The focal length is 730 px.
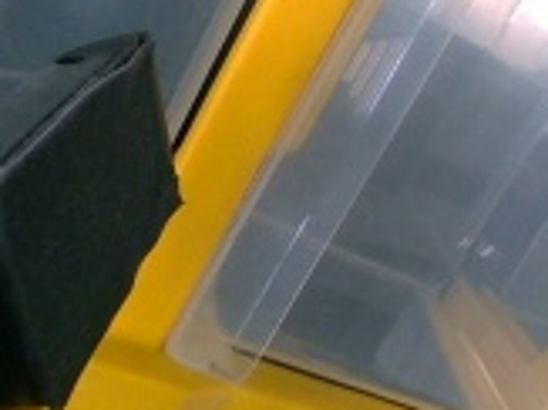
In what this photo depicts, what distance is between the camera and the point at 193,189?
12.2 centimetres

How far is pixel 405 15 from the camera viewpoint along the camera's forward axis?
0.114 metres

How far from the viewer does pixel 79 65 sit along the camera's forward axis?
93 mm

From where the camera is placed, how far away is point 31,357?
0.079 meters

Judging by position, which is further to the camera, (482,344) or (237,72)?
(482,344)

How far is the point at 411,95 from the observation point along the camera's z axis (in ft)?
0.374

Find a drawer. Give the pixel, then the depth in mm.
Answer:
[495, 122], 128 mm

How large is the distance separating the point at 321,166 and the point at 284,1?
0.088 ft

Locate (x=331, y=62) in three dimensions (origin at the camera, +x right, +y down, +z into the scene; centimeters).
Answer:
(0.9, -2.3, 11.4)

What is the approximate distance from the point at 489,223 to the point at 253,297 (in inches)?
1.80

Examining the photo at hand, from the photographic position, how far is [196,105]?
4.97 inches

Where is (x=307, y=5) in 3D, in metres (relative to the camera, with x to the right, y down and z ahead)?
(0.005, -0.031, 0.111)

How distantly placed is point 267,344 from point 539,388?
6.1 cm

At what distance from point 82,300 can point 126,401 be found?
0.153 ft

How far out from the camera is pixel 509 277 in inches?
5.45

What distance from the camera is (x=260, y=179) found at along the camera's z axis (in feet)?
0.396

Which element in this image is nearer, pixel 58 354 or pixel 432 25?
pixel 58 354

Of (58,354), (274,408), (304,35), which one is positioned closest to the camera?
(58,354)
